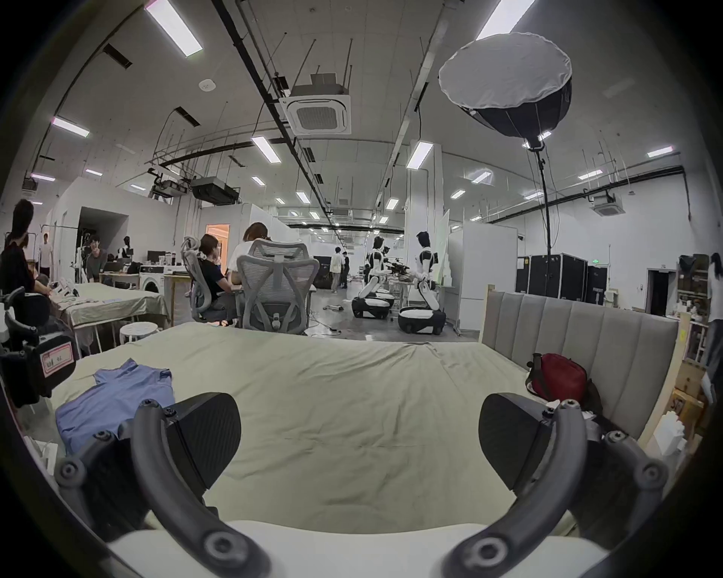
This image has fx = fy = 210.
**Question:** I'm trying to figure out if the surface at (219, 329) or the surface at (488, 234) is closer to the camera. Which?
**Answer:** The surface at (219, 329).

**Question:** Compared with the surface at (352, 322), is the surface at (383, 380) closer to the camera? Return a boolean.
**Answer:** True

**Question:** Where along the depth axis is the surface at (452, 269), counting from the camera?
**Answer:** Roughly 11.5 feet.

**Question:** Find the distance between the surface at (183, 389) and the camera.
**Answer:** Roughly 1.6 feet.

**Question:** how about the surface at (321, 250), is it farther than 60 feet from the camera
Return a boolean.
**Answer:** False

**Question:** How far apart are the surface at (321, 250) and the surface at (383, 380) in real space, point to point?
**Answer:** Roughly 24.0 feet.

